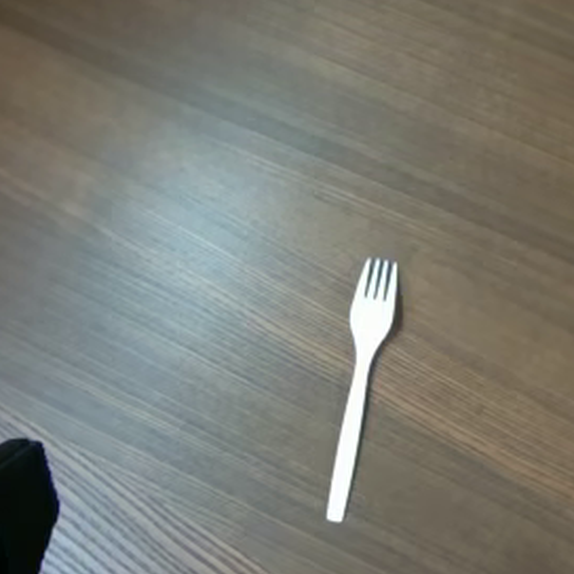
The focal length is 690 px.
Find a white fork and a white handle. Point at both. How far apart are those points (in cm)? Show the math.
White fork: at (374, 298), depth ≈ 45.0 cm
White handle: at (351, 429), depth ≈ 43.7 cm
Difference across the image ≈ 8.3 cm
Depth difference = 45.0 - 43.7 = 1.3 cm
Total distance = √(difference across the image² + depth difference²) = √(8.3² + 1.3²) = 8.4 cm
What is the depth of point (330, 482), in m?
0.43
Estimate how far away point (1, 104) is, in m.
0.50
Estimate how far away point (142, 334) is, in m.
0.46
